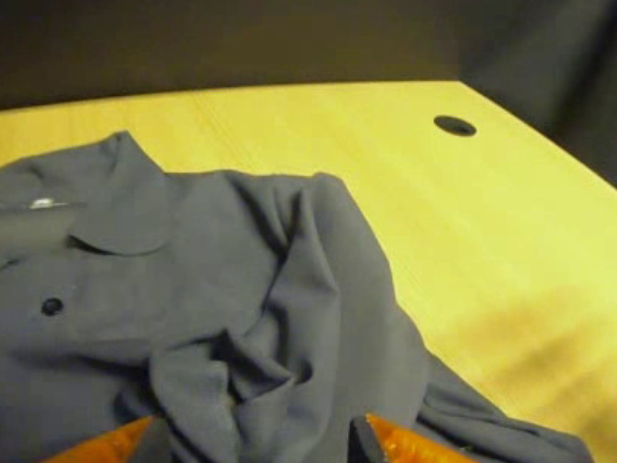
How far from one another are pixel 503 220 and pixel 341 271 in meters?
0.183

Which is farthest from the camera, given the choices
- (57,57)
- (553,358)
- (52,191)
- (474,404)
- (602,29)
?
(602,29)

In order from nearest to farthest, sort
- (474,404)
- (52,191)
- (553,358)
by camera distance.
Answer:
(474,404)
(553,358)
(52,191)

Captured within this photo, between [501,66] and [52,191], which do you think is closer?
[52,191]

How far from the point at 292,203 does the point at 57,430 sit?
224mm

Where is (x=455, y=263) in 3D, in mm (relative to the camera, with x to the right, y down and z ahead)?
(109, 27, 349)

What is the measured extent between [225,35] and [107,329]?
1.166 feet

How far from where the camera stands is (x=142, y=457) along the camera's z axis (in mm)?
112

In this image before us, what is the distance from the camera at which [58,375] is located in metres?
0.226

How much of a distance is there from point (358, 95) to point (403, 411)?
1.451ft

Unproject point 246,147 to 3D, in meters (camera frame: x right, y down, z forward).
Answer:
(-0.056, -0.087, 0.438)

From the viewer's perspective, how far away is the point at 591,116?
600 mm

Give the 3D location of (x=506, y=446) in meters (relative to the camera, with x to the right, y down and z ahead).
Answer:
(0.099, 0.119, 0.204)

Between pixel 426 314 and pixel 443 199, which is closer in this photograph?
pixel 426 314

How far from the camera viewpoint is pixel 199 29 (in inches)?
17.26

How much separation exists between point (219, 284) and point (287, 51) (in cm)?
34.2

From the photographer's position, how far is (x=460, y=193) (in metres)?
0.427

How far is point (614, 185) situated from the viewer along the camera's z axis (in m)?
0.653

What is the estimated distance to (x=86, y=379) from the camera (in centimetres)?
22.7

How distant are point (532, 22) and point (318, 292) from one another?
1.871 feet

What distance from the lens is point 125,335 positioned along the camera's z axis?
25.1 centimetres

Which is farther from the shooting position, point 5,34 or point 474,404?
point 5,34

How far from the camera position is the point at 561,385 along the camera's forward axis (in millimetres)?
267
